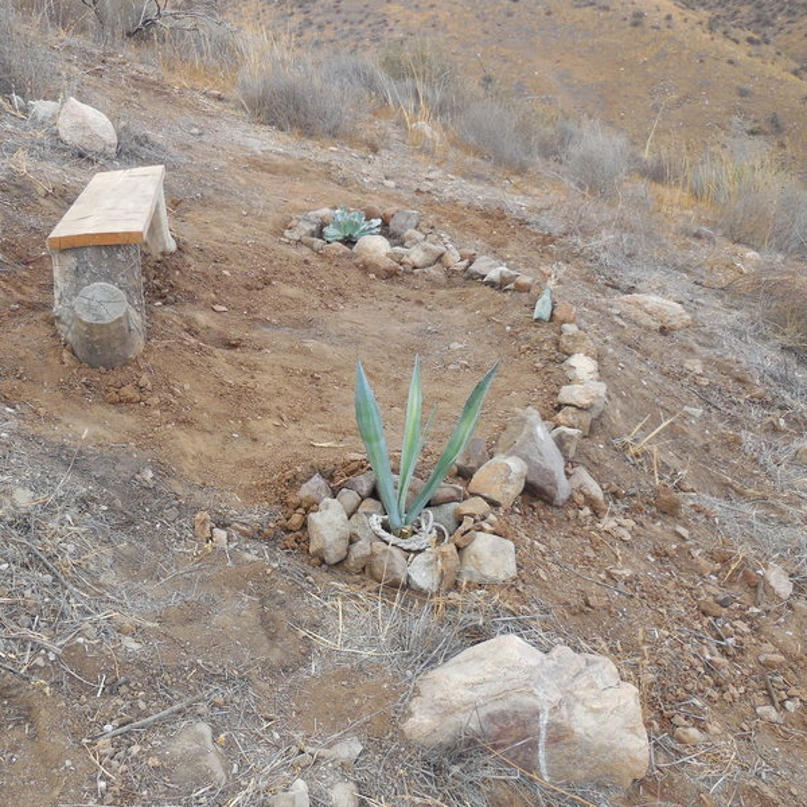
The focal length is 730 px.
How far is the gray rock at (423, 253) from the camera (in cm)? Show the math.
Endpoints: (407, 255), (443, 255)
Actual span: about 23.1 cm
Span in the image = 443 - 407 = 36 px
Distance from the camera = focal length * actual span / span in the image = 730 * 23.1 / 36 = 468.4 cm
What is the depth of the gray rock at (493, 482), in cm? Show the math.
Endpoints: (513, 455), (492, 504)
Actual span: about 18.0 cm
Span in the image = sqrt((513 - 492)^2 + (504 - 455)^2) = 53 px
Distance from the camera = focal length * actual span / span in the image = 730 * 18.0 / 53 = 247.9 cm
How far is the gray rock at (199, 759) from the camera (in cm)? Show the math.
Endpoints: (193, 723), (218, 787)
Actual span: about 14.2 cm
Span in the image = sqrt((218 - 193)^2 + (787 - 723)^2) = 69 px
Distance from the camera = focal length * actual span / span in the image = 730 * 14.2 / 69 = 150.2 cm
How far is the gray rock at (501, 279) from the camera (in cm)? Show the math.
Endpoints: (482, 278), (518, 278)
Actual span: about 21.3 cm
Span in the image = 518 - 482 = 36 px
Distance from the camera = focal length * actual span / span in the image = 730 * 21.3 / 36 = 431.9 cm
